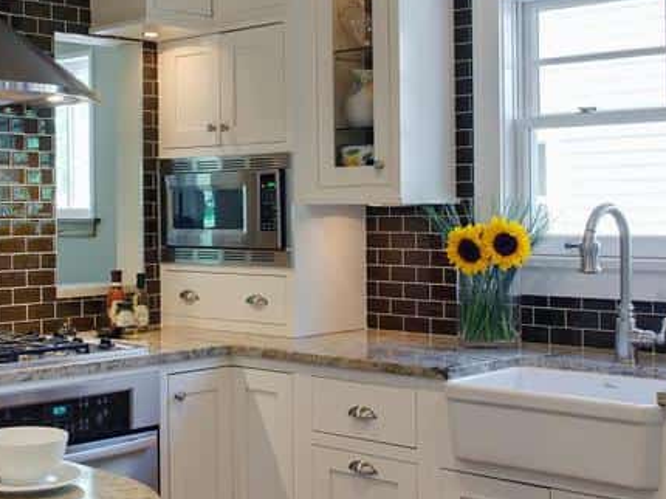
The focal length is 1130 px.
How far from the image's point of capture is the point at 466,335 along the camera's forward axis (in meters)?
3.58

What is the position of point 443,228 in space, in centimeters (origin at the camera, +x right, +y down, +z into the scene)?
(38, -7, 386)

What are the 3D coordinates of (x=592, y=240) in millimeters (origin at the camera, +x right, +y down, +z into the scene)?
(737, -25, 3215)

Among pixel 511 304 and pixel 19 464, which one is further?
pixel 511 304

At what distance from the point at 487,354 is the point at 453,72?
3.37 ft

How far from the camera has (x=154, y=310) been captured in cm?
436

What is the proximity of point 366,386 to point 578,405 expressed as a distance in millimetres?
736

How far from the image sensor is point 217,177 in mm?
4125

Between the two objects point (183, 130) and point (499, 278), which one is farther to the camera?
point (183, 130)

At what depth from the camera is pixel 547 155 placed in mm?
3718

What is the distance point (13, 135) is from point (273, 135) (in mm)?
919

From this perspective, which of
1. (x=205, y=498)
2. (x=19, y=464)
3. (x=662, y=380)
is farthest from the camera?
(x=205, y=498)

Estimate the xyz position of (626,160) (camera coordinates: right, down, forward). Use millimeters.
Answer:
(919, -280, 3534)

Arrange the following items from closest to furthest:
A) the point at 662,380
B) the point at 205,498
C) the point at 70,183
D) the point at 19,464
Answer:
the point at 19,464 → the point at 662,380 → the point at 205,498 → the point at 70,183

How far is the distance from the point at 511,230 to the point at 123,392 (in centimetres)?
127

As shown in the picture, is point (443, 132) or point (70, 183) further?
point (70, 183)

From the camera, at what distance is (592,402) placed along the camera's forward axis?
9.15 ft

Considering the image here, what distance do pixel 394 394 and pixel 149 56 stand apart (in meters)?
1.79

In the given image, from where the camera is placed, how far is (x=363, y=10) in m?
3.78

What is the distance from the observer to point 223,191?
4104 millimetres

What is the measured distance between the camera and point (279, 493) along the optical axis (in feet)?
11.8

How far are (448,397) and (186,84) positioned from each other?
5.67 feet

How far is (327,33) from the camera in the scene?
381cm
